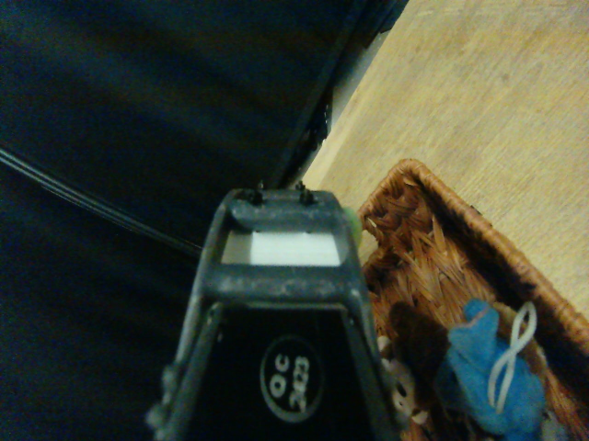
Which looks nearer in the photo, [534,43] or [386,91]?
[534,43]

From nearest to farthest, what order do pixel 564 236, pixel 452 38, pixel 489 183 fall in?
pixel 564 236, pixel 489 183, pixel 452 38

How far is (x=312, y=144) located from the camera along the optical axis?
537 millimetres

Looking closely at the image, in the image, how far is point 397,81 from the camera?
36.2 centimetres

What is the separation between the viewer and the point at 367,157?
37.6 centimetres

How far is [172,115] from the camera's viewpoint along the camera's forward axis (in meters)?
0.468

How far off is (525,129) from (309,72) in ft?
1.062

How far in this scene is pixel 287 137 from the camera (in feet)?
1.637

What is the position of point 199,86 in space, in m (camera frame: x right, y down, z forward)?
(-0.105, -0.192, 0.448)

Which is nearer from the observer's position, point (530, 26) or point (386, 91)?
point (530, 26)

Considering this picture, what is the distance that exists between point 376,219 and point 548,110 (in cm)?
14.2

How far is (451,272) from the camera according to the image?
207 millimetres

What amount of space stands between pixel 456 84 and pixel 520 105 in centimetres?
7.6

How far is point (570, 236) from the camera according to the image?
0.161 meters

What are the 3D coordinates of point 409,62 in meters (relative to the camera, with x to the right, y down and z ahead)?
(0.184, -0.185, 0.349)

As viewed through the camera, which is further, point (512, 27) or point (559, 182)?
point (512, 27)

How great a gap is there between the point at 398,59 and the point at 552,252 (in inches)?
11.99

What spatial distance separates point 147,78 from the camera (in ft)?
1.456

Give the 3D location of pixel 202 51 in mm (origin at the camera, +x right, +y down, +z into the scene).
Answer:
(-95, -236, 426)

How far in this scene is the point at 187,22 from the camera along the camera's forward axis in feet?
1.335

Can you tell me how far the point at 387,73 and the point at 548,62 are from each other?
0.685 ft

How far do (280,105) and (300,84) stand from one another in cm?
4.7

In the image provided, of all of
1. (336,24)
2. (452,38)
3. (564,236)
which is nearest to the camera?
(564,236)
